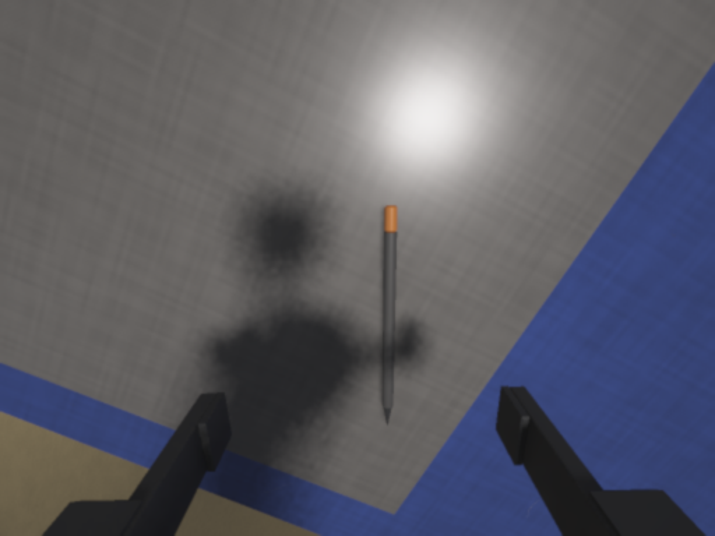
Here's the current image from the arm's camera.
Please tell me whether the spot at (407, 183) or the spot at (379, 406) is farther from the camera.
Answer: the spot at (379, 406)
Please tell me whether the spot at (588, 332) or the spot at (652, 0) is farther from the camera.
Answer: the spot at (588, 332)
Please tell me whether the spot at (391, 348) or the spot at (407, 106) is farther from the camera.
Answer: the spot at (391, 348)
